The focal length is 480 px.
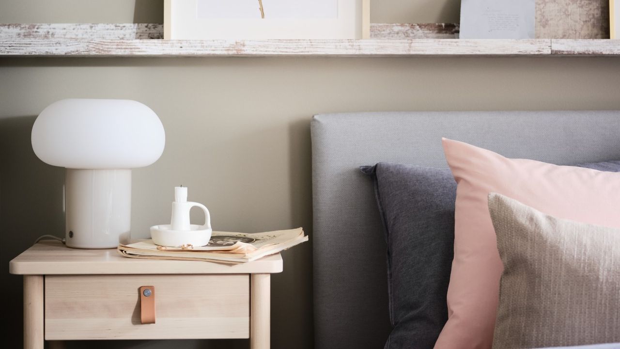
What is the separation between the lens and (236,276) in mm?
1065

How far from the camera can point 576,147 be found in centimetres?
134

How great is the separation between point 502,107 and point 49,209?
4.56 feet

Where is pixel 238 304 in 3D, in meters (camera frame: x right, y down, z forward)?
(-0.16, 0.29, 1.06)

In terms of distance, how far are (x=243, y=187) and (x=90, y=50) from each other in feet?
1.88

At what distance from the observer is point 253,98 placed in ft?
4.66

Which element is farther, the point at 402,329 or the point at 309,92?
the point at 309,92

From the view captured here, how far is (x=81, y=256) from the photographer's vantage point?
3.53 ft

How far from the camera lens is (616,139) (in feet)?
4.39

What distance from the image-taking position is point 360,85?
4.68 ft

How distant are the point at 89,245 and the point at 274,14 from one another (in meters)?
0.80

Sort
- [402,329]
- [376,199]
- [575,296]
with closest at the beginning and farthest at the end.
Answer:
[575,296] < [402,329] < [376,199]

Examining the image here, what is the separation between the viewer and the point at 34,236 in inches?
55.7

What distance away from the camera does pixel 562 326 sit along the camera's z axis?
2.30ft

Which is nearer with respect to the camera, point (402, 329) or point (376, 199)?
point (402, 329)

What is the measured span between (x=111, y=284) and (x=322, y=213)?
563 millimetres

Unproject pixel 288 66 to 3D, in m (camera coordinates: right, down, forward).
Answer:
(-0.06, -0.32, 1.42)

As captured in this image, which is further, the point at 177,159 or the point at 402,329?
the point at 177,159

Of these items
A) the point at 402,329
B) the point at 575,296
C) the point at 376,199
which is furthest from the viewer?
the point at 376,199

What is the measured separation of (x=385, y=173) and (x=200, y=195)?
1.84ft

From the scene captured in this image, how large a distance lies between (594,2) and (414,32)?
21.3 inches

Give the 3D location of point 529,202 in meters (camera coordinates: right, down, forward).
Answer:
(0.42, 0.05, 0.91)

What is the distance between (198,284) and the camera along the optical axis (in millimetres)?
1059
